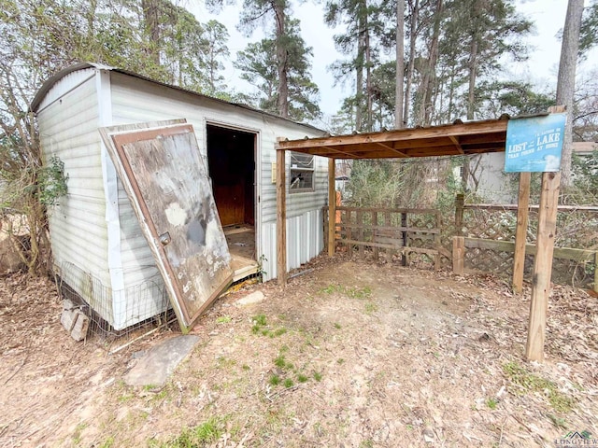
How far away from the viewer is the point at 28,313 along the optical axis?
3691 millimetres

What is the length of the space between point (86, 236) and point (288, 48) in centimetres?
990

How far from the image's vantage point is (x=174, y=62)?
679 cm

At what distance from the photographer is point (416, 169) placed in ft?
25.8

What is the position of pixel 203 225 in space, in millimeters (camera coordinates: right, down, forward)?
(-1144, 17, 3271)

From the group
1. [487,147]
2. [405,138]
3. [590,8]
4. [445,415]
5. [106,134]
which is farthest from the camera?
[590,8]

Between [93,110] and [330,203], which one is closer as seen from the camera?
[93,110]

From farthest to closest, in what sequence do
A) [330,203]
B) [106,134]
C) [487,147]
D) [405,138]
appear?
[330,203], [487,147], [405,138], [106,134]

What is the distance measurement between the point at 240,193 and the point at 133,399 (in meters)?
6.09

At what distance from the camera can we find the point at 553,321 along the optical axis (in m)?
3.22

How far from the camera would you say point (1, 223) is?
4.31 m

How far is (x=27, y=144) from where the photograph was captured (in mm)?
4379

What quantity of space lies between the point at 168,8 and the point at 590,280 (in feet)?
31.2

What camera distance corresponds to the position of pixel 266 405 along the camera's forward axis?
2.07m

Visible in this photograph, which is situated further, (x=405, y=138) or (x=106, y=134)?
(x=405, y=138)

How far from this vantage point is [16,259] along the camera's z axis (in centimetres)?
507

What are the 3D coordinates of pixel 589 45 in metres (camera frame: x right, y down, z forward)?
(8.80, -5.42, 8.30)

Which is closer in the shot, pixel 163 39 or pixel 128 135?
pixel 128 135

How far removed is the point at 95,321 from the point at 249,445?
2.60 metres

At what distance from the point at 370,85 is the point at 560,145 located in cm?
1028

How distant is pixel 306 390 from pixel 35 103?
221 inches

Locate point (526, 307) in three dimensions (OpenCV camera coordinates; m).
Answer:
(2.98, 1.10, 3.59)

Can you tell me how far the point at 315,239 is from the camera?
19.9ft
